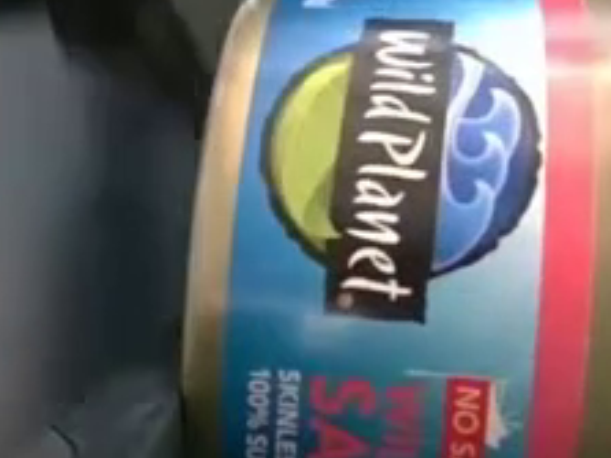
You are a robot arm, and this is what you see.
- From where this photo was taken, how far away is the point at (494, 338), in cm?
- 7.6cm
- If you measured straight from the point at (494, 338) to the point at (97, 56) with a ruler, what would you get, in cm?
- 11.7cm
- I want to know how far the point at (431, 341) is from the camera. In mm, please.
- 77mm
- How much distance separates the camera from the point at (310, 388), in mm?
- 79mm
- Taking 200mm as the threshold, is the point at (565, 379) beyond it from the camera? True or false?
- false
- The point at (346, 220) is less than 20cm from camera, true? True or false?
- true
